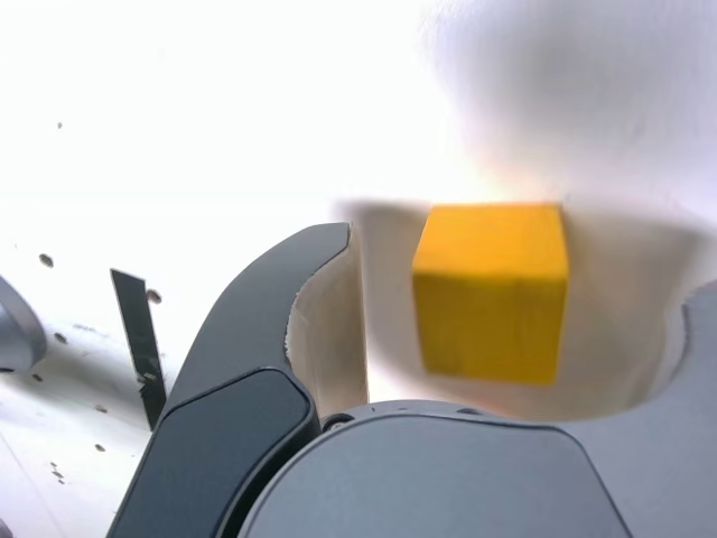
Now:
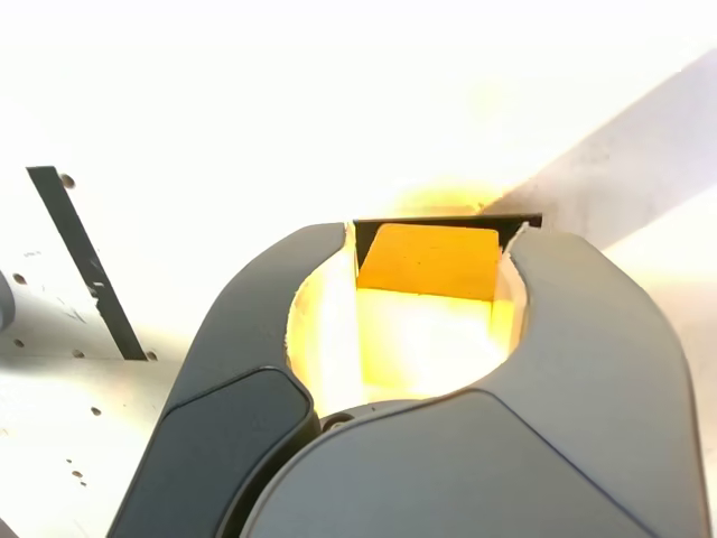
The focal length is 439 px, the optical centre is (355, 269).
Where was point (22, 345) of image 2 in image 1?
[41, 381]
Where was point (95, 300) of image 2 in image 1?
[140, 385]
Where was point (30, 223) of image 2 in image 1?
[94, 307]
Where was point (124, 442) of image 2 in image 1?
[121, 476]
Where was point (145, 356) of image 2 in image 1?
hidden
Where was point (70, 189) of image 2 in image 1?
[153, 303]
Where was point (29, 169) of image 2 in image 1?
[114, 272]
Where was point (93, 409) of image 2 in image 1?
[97, 446]
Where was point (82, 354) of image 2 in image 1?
[105, 410]
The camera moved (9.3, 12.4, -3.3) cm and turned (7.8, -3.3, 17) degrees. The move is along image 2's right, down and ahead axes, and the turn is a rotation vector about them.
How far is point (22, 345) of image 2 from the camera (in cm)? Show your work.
Match in image 1: (41, 381)
Lens distortion: small
Without the rotation = (41, 381) rotated by (-7.8, 3.3, -17) degrees = (116, 528)
Disparity in y = 528 - 345 = 183 px
Pixels from centre = 528 - 269 = 259 px
Depth = (focal length · move down - pixels from centre · move ahead) / disparity = (439 · 12.4 - 259 · (-3.3)) / 183 = (5443.6 - (-854.7)) / 183 = 6298.3 / 183 = 34.4 cm
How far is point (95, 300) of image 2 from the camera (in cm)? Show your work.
Match in image 1: (140, 385)
Lens distortion: small
Without the rotation = (140, 385) rotated by (-7.8, 3.3, -17) degrees = (212, 504)
Disparity in y = 504 - 300 = 204 px
Pixels from centre = 504 - 269 = 235 px
Depth = (focal length · move down - pixels from centre · move ahead) / disparity = (439 · 12.4 - 235 · (-3.3)) / 204 = (5443.6 - (-775.5)) / 204 = 6219.1 / 204 = 30.5 cm
